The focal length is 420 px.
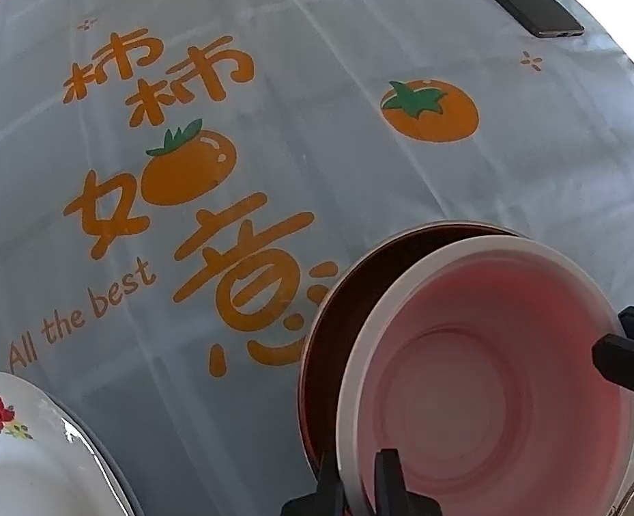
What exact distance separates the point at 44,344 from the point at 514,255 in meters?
0.225

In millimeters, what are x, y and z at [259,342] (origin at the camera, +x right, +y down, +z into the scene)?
(-27, 39, 192)

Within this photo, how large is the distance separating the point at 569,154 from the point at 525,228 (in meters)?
0.078

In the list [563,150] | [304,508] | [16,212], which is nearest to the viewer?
[304,508]

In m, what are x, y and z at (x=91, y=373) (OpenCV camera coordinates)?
(-0.116, 0.052, 0.185)

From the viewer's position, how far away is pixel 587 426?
124 millimetres

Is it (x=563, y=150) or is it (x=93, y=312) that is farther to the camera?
(x=563, y=150)

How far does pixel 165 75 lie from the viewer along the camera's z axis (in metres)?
0.253

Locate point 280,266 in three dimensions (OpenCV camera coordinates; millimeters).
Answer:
(-18, 4, 205)

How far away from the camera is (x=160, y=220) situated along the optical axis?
8.42 inches

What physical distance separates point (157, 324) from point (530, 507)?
0.186 meters

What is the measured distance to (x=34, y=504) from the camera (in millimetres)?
146

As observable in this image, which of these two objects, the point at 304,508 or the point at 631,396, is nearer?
the point at 304,508

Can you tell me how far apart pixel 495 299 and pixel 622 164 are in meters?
0.205

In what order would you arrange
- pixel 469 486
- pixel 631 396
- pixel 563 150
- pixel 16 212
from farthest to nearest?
pixel 563 150 > pixel 16 212 > pixel 469 486 > pixel 631 396

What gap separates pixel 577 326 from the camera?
0.428ft

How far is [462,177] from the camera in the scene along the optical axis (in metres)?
0.228

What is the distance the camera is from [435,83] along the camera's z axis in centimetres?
25.4

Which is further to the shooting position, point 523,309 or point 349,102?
point 349,102

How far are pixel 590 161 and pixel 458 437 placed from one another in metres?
0.214

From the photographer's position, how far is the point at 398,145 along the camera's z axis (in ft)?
0.765

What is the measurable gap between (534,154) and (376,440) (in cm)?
20.2

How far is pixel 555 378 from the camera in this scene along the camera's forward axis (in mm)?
141
